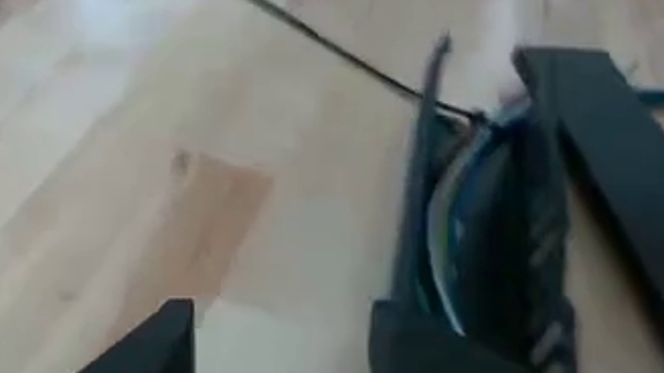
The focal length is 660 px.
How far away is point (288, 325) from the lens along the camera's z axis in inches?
9.50

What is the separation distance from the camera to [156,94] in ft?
1.079

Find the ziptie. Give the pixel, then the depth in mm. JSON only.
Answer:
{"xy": [302, 21], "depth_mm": 399}

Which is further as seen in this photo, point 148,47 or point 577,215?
point 148,47

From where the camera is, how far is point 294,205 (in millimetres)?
286

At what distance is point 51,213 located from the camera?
10.24 inches

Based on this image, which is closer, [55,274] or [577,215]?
[55,274]

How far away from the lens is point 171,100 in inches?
12.85

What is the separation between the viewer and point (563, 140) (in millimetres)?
340

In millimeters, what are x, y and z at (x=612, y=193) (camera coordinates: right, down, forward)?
(120, 4, 308)

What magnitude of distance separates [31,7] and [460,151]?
10.23 inches

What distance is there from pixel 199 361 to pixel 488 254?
0.124 meters

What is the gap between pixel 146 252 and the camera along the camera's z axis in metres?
0.254

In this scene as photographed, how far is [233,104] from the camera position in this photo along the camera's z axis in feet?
1.085

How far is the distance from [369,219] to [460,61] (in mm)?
144

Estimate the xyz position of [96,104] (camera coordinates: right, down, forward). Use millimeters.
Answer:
(-118, -41, 315)

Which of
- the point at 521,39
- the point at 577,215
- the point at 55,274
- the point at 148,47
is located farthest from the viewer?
the point at 521,39
